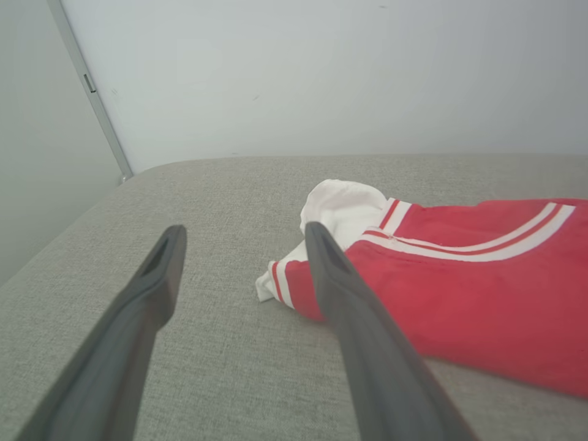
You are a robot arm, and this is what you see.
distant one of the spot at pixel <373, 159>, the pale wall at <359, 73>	the pale wall at <359, 73>
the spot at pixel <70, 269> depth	264 millimetres
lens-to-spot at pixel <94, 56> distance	540 millimetres
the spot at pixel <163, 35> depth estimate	505 millimetres
